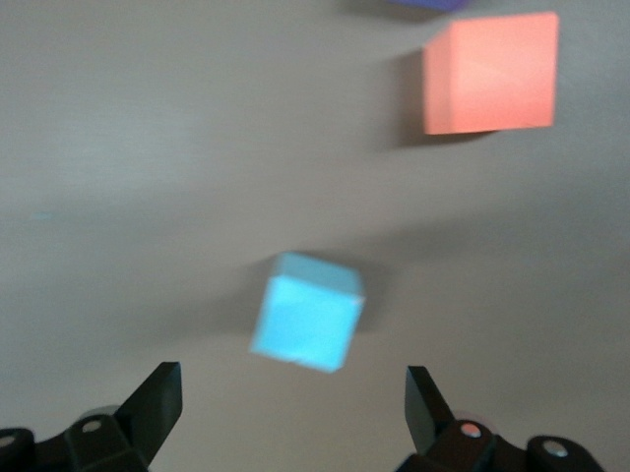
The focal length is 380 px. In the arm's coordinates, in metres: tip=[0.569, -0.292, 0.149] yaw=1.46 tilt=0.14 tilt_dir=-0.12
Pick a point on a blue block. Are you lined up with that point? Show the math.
Blue block: at (313, 295)
Going straight down, the gripper lands at: (303, 297)
Gap right in the picture ≈ 0.007 m
Gap up in the picture ≈ 0.001 m
Picture right, in the arm's axes = (cos(yaw), sin(yaw)) = (cos(1.46), sin(1.46)) = (0.111, 0.994)
Picture up, in the arm's axes = (-sin(yaw), cos(yaw)) = (-0.994, 0.111)
Move = gap right × picture right + gap up × picture up = 0.007 × (0.111, 0.994) + 0.001 × (-0.994, 0.111) = (0.000, 0.007) m
Goal = tip + move = (0.569, -0.292) + (0.000, 0.007) = (0.569, -0.285) m
Distance to move = √(0.000² + 0.007²) = 0.007 m
Lined up (within 0.02 m)? 0.007 < 0.02, so yes
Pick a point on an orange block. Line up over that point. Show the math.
Orange block: at (488, 68)
Going straight down, the gripper lands at: (303, 297)
Gap right in the picture ≈ 0.115 m
Gap up in the picture ≈ 0.145 m
Picture right, in the arm's axes = (cos(yaw), sin(yaw)) = (cos(1.46), sin(1.46)) = (0.111, 0.994)
Picture up, in the arm's axes = (-sin(yaw), cos(yaw)) = (-0.994, 0.111)
Move = gap right × picture right + gap up × picture up = 0.115 × (0.111, 0.994) + 0.145 × (-0.994, 0.111) = (-0.131, 0.130) m
Goal = tip + move = (0.569, -0.292) + (-0.131, 0.130) = (0.438, -0.162) m
Distance to move = √((-0.131)² + 0.130²) = 0.185 m
Lined up already (within 0.02 m)? 0.185 ≥ 0.02, so no
